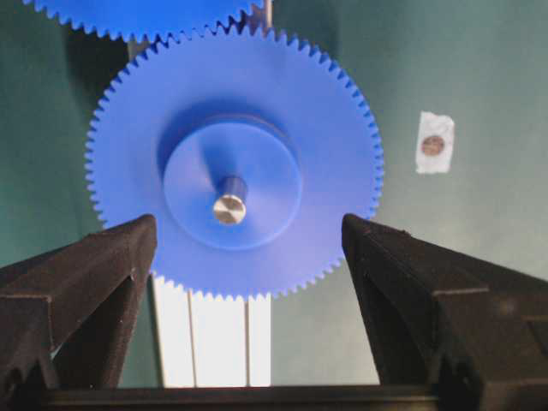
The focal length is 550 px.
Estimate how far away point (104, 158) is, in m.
0.226
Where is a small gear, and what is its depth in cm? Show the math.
Pixel: (233, 134)
Opposite edges: (88, 141), (381, 182)
Apparent size = √((381 − 88)² + (182 − 141)²) = 296 px
Physical size ≈ 12.2 cm
Distance = focal length × physical size / apparent size = 550 × 12.2 / 296 = 22.7 cm
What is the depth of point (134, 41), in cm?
22.9
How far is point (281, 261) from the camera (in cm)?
24.4
